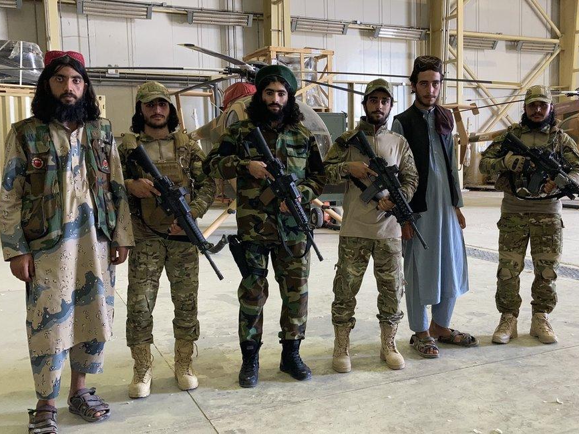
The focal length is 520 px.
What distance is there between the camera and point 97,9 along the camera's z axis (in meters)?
12.1

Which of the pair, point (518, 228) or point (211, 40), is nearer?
point (518, 228)

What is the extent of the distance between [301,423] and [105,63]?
466 inches

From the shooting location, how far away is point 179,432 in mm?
2331

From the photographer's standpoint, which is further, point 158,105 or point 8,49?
point 8,49

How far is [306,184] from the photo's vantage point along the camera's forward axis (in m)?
2.81

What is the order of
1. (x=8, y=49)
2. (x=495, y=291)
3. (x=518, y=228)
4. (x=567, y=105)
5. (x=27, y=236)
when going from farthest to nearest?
(x=567, y=105) > (x=8, y=49) > (x=495, y=291) > (x=518, y=228) > (x=27, y=236)

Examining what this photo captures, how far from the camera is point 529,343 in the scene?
339cm

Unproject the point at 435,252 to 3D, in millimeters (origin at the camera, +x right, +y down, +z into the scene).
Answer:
(902, 220, 3188)

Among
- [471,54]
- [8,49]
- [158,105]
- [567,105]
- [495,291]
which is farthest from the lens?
[471,54]

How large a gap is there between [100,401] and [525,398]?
2.12 m

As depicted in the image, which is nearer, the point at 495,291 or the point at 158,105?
the point at 158,105

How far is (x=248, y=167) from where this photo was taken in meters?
2.67

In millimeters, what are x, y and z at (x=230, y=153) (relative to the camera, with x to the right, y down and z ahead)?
(-323, -347, 2813)

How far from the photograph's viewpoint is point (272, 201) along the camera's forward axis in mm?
2760

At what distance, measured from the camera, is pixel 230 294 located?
484 cm

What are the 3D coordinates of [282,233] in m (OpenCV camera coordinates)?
(-0.04, 0.09, 2.73)

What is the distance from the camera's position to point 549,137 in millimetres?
3428

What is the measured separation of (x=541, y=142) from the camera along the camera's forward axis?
3436 millimetres

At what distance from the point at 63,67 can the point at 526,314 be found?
3.63 metres

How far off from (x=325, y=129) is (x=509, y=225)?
4070mm

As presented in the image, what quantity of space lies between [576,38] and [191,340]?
1872 centimetres

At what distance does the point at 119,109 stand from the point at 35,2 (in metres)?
2.89
